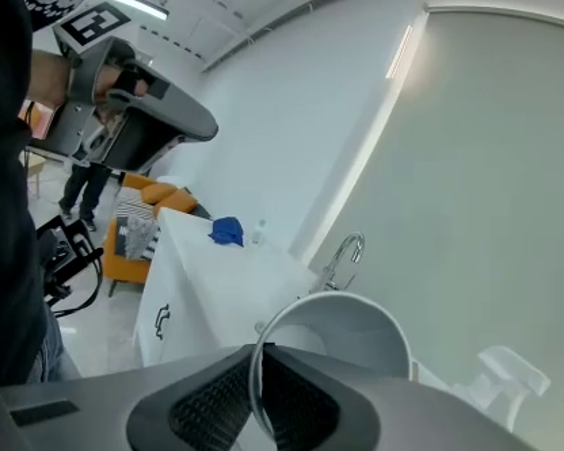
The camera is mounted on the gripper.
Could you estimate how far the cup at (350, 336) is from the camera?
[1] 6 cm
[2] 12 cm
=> 2
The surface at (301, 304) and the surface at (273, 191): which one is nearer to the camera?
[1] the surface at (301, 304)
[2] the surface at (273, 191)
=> 1
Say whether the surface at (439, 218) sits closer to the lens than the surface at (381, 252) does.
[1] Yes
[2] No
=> 1
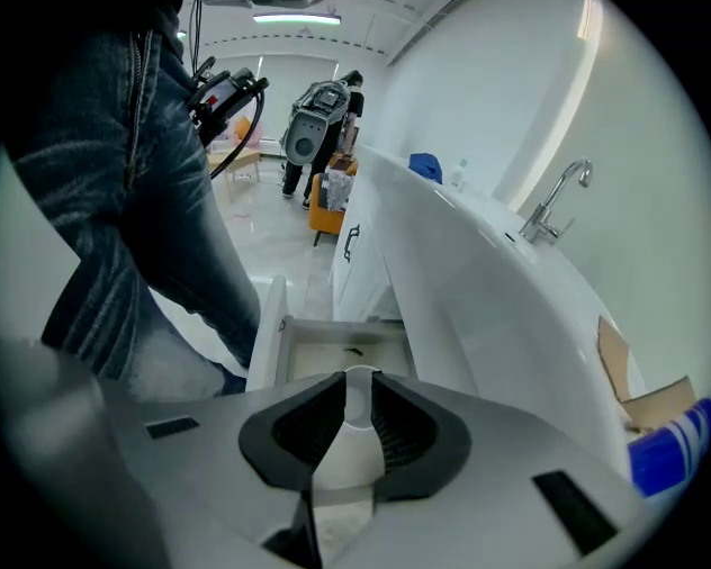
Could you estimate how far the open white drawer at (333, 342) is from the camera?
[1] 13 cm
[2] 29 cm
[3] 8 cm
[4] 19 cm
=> 2
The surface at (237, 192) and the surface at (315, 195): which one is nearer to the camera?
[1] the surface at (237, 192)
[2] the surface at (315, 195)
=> 2
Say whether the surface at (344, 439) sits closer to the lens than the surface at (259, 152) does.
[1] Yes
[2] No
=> 1
